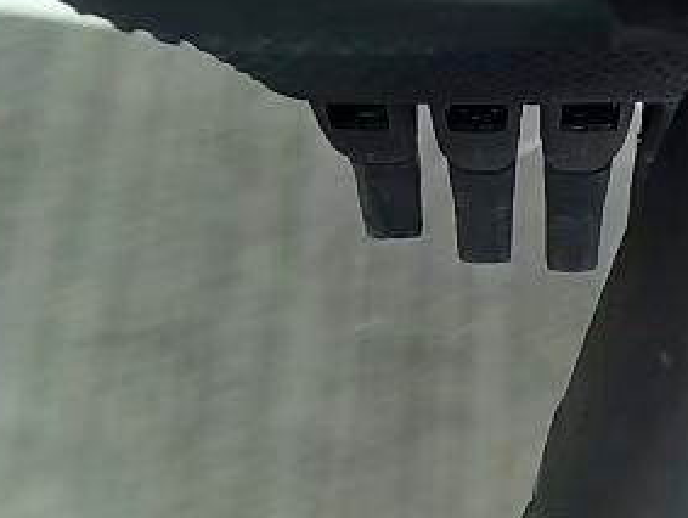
Please report the distance between the lens and the surface at x=96, y=426. Round it.
60 centimeters.

quick check: the surface at x=251, y=25 or the surface at x=385, y=485 closer to cam?
The surface at x=251, y=25.

Along the viewing direction, how far away is the surface at x=453, y=57? Round it.
9 centimeters.

closer one? the surface at x=57, y=341 / the surface at x=591, y=156
The surface at x=591, y=156.

distance camera the surface at x=341, y=305
Round it.
62 centimeters.

